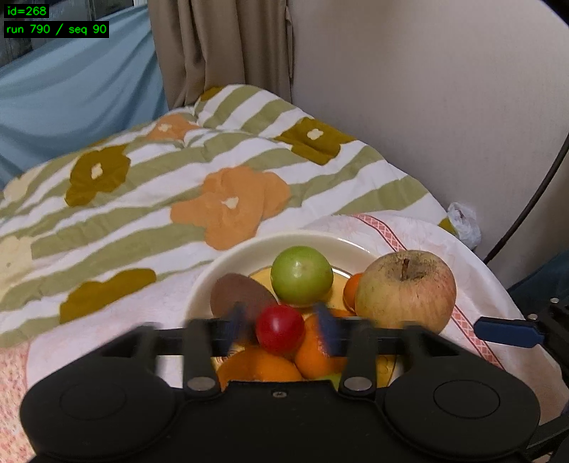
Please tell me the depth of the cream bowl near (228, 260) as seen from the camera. approx. 230 mm
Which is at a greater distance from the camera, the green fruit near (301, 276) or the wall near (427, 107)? the wall
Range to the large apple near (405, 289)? approx. 144 mm
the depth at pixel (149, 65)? approx. 917 mm
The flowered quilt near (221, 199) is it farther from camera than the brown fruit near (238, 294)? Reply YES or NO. YES
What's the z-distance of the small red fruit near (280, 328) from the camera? approx. 158 mm
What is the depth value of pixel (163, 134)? approx. 801 mm
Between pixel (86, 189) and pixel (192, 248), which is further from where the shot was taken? pixel (86, 189)
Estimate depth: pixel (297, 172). approx. 648 mm
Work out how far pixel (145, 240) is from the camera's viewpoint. approx. 511 mm
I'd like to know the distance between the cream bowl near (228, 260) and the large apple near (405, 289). approx. 149 mm
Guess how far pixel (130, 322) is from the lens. approx. 221 mm
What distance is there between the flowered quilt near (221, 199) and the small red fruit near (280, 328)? approx. 487 mm
